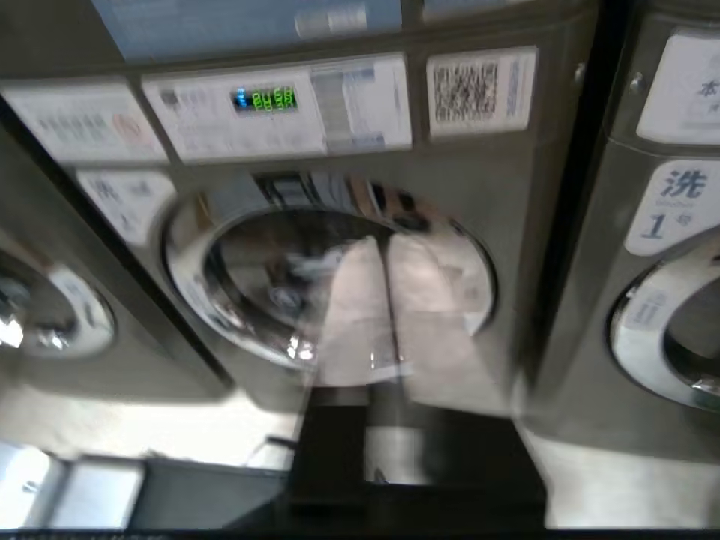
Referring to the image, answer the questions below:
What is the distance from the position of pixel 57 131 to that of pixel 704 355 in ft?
3.164

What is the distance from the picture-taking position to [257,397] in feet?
4.069

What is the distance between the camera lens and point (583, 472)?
1.118 meters

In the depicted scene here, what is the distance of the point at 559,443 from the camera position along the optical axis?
1.163 meters

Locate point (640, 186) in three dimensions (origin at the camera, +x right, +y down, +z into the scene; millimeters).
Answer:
(302, -90, 537)

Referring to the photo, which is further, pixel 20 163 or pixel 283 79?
pixel 20 163

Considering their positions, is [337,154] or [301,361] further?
[301,361]

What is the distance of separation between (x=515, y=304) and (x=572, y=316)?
89 millimetres

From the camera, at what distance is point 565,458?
3.743ft

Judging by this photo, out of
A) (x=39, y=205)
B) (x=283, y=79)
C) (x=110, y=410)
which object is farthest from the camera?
(x=110, y=410)

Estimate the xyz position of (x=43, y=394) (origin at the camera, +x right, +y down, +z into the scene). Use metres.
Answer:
(-0.970, 0.383, 1.471)

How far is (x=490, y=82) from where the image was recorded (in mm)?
480

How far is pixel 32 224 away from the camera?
2.538ft

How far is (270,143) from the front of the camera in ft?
1.826

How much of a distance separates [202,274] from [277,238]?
0.170 metres

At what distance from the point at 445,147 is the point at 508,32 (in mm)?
136

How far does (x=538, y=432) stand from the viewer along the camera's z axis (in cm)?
115.6

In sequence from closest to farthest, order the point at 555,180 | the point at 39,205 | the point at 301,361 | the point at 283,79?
the point at 283,79
the point at 555,180
the point at 39,205
the point at 301,361

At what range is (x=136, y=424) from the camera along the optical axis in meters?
1.362

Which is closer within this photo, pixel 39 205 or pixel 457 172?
pixel 457 172

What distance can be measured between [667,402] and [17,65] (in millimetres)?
1092

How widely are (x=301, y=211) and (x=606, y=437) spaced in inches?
33.87

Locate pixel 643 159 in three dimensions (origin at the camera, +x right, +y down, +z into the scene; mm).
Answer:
(291, -113, 512)
